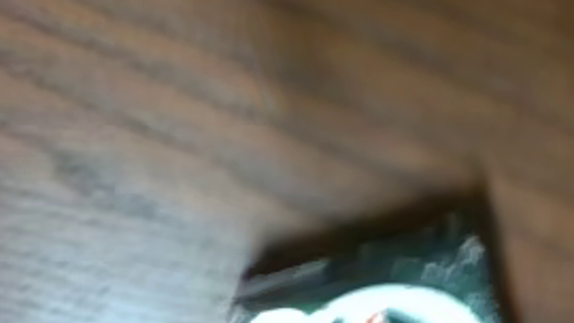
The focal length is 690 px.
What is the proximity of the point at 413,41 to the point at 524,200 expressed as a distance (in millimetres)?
53

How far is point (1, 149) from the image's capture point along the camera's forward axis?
18.3 cm

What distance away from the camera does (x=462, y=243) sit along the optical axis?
0.17m

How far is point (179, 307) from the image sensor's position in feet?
0.62

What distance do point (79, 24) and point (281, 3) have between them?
49 mm

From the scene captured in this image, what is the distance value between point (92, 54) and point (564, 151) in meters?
0.12

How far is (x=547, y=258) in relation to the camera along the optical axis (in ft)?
0.61

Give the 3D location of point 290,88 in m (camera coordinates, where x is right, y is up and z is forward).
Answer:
(0.001, 0.018, 0.179)

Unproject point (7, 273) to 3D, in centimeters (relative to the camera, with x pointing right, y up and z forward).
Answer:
(-7.2, -3.0, 18.9)

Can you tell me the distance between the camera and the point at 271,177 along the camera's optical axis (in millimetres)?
183

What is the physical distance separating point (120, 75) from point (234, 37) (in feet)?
0.10

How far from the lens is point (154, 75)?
179 millimetres

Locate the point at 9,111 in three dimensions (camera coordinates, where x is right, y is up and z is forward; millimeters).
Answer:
(-67, 12, 181)

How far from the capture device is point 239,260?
0.615 feet

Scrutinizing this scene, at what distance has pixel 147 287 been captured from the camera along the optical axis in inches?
7.45

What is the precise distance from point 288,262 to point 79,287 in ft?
0.18

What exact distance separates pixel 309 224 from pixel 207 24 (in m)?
0.06

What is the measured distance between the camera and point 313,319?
164 millimetres
